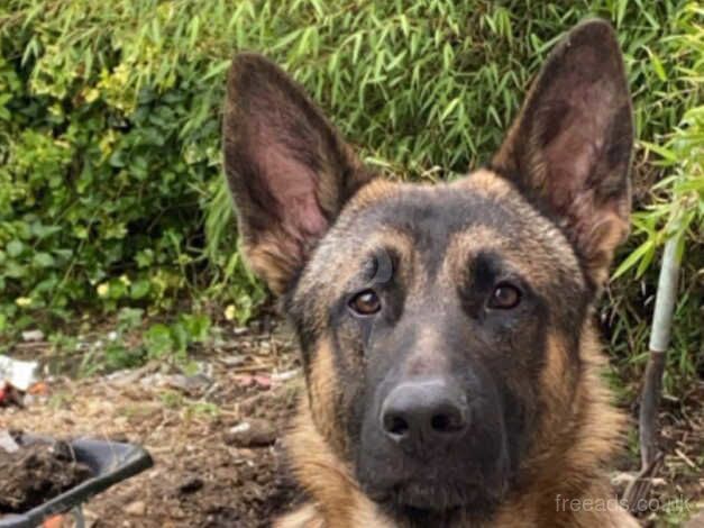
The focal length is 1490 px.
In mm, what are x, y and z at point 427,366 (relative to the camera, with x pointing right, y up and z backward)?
(179, -244, -3551)

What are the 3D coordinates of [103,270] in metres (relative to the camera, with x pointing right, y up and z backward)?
(-1.42, -0.04, -8.52)

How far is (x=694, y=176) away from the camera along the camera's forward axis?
14.6ft

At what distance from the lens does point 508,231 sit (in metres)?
4.01

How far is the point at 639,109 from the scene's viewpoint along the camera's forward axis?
19.6 feet

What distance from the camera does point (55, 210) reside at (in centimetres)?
852

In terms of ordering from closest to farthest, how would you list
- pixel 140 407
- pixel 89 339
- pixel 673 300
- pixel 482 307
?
1. pixel 482 307
2. pixel 673 300
3. pixel 140 407
4. pixel 89 339

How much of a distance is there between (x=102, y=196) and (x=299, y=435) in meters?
4.57

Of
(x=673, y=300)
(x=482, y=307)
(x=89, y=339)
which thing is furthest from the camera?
(x=89, y=339)

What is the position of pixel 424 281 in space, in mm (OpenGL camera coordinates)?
(188, -45, -3844)

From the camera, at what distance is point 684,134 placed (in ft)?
14.3

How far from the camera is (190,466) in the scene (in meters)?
6.05

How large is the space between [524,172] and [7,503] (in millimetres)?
1905

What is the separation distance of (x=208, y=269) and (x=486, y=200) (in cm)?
449

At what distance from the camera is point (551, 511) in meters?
4.07

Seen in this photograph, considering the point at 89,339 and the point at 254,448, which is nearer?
the point at 254,448

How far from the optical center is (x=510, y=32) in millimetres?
6211

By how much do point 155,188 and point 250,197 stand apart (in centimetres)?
430

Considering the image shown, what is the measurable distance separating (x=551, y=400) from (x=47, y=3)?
4793 mm

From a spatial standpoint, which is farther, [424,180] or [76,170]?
[76,170]

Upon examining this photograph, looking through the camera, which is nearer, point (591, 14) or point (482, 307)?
point (482, 307)

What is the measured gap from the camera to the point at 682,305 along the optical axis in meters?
6.24

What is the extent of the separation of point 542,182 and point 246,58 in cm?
90
